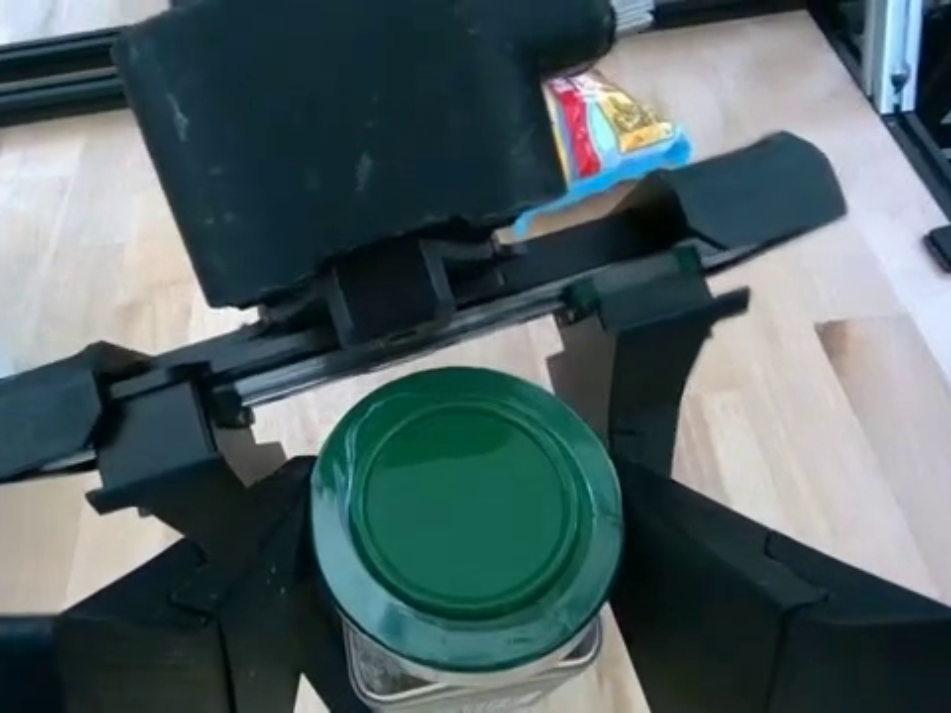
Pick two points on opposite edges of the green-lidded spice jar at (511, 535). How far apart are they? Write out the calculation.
True size ~ 4.1 cm
Edge pixels: (316, 541), (621, 532)
Apparent size = sqrt((621 - 316)**2 + (541 - 532)**2) = 305 px
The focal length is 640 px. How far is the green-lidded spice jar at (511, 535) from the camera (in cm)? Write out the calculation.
Distance = focal length * true size / apparent size = 640 * 4.1 / 305 = 8.6 cm
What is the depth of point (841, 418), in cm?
29.4
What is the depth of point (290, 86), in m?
0.075
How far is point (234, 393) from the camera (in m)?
0.130
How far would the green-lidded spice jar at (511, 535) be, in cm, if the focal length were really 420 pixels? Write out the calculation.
Distance = focal length * true size / apparent size = 420 * 4.1 / 305 = 5.6 cm
